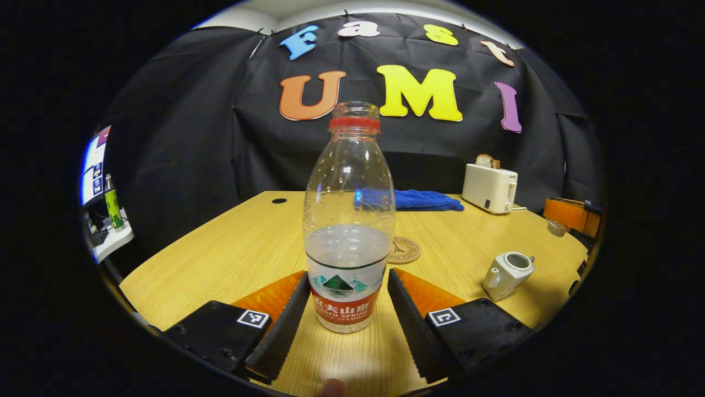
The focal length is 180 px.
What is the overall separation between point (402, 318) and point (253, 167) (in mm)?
811

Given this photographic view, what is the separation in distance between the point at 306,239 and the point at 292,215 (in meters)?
0.35

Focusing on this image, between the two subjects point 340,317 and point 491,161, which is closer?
point 340,317

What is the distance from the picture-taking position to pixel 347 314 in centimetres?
11.3

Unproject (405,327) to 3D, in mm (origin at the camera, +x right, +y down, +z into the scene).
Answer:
(35, 92, 83)

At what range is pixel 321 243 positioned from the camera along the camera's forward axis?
0.10m

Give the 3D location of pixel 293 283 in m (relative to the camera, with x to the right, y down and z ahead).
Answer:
(-0.045, 0.070, 0.118)

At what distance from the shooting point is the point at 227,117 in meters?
0.56

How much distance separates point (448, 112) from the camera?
0.54 metres

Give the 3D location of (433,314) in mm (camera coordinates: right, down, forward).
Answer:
(42, 66, 67)

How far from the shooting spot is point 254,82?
1.811 feet

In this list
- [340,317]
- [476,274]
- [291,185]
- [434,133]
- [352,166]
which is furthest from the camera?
[291,185]

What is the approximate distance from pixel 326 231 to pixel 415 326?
0.08 meters

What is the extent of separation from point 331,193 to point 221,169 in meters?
0.76

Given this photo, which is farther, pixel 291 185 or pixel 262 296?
pixel 291 185

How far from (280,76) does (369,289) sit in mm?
929

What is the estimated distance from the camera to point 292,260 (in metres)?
0.25

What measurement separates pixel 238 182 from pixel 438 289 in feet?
2.78

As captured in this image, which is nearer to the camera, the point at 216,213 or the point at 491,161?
the point at 491,161

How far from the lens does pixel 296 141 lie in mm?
635

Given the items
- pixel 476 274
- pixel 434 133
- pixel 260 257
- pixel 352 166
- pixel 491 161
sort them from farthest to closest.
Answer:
pixel 434 133 → pixel 491 161 → pixel 260 257 → pixel 476 274 → pixel 352 166

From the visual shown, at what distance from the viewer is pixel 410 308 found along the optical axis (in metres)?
0.08

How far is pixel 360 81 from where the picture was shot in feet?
1.80
